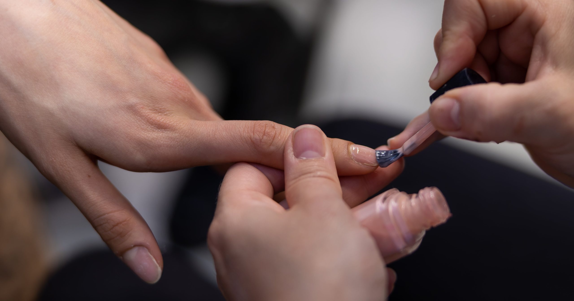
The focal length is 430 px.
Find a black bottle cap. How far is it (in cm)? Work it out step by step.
Position in the image: (459, 82)
Edges: (430, 95), (479, 74)
Apparent size = √((479 − 430)² + (95 − 74)²) = 53 px
Actual size ≈ 2.0 cm
Distance from the camera = focal length × actual size / apparent size = 430 × 2.0 / 53 = 16.2 cm
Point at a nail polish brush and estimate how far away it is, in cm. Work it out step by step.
Position in the image: (429, 128)
Edges: (383, 167), (473, 70)
Apparent size = √((473 − 383)² + (167 − 70)²) = 132 px
Actual size ≈ 5.4 cm
Distance from the camera = focal length × actual size / apparent size = 430 × 5.4 / 132 = 17.6 cm
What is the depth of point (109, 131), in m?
0.18
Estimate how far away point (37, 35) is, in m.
0.18
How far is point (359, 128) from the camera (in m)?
0.24
